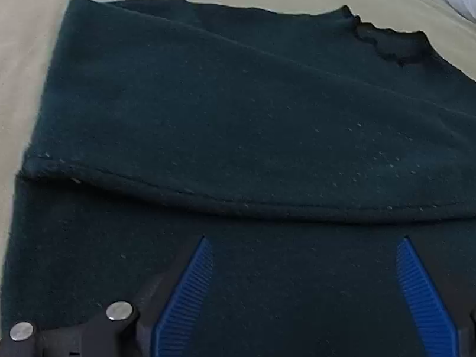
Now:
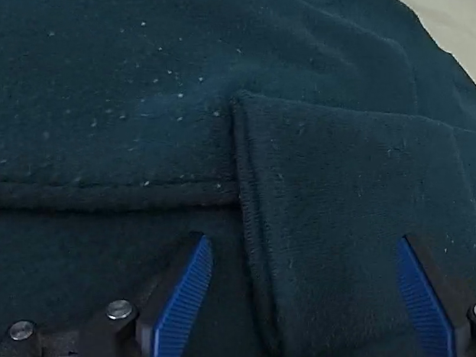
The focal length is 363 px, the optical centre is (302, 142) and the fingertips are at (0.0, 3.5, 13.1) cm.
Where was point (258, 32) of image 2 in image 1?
[417, 126]
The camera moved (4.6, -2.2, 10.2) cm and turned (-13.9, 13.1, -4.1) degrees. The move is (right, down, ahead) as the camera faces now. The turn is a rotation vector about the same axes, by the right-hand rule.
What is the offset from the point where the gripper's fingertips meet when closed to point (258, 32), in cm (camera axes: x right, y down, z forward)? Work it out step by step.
Same point in image 1: (417, 126)
Lens distortion: too large to triangulate
Depth by eye ~ 15.5 cm
Right of the camera ~ -2.0 cm
Down from the camera ~ -4.9 cm
Offset = (right, down, depth) - fingertips = (-2.0, -4.9, 15.5) - (0.0, 3.5, 13.1) = (-2.0, -8.4, 2.4) cm
If I closed now, would that point be between the fingertips? no
